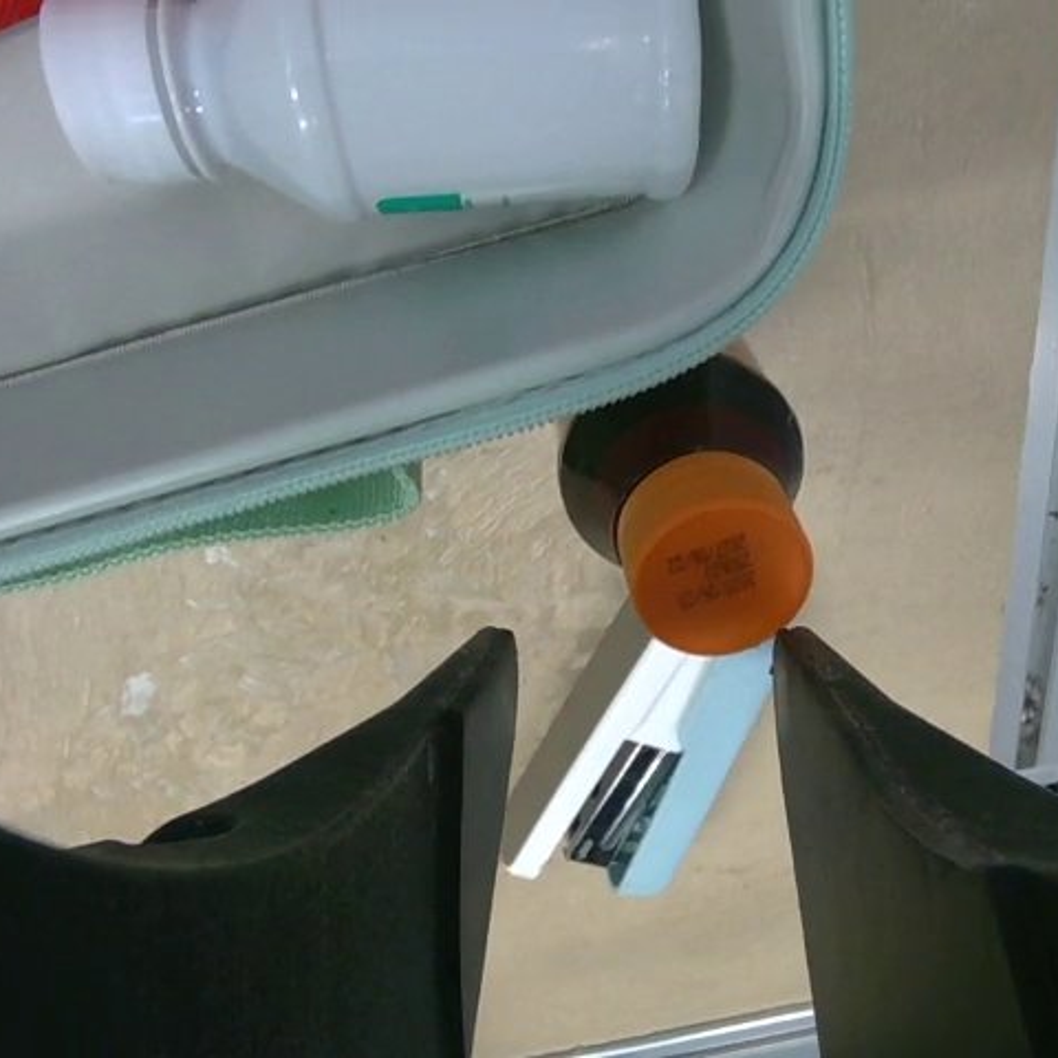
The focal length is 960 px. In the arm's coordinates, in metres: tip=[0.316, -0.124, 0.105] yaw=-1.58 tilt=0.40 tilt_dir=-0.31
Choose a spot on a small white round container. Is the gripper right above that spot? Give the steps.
Small white round container: pixel (386, 104)
Going straight down, the gripper lands at: (644, 642)
Gap right in the image ≈ -0.035 m
Gap up in the image ≈ 0.074 m
Image right, in the arm's axes = (cos(yaw), sin(yaw)) = (cos(-1.58), sin(-1.58)) = (-0.009, -1.000)
Image up, in the arm's axes = (-sin(yaw), cos(yaw)) = (1.000, -0.009)
Move = gap right · image right + gap up · image up = -0.035 · (-0.009, -1.000) + 0.074 · (1.000, -0.009) = (0.074, 0.034) m
Target = tip + move = (0.316, -0.124) + (0.074, 0.034) = (0.390, -0.090) m
Distance to move = √(0.074² + 0.034²) = 0.081 m
Lined up (within 0.02 m)? 0.081 ≥ 0.02, so no
